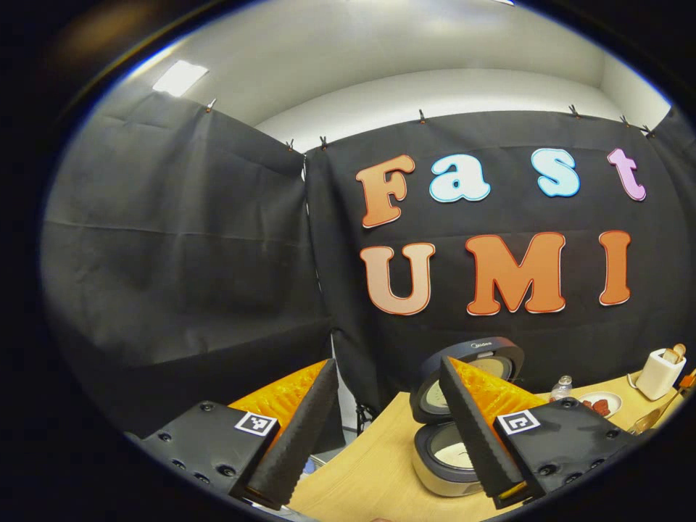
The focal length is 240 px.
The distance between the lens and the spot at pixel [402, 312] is 86.9 cm.
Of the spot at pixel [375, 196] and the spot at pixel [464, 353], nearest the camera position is the spot at pixel [464, 353].
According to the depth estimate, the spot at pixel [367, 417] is 107.1 cm from the camera.
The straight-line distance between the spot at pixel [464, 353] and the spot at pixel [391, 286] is 60.7 cm.
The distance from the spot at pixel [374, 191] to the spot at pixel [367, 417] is 138.1 cm.
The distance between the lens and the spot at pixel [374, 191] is 95.2 cm.
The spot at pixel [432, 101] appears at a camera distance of 84.4 cm.
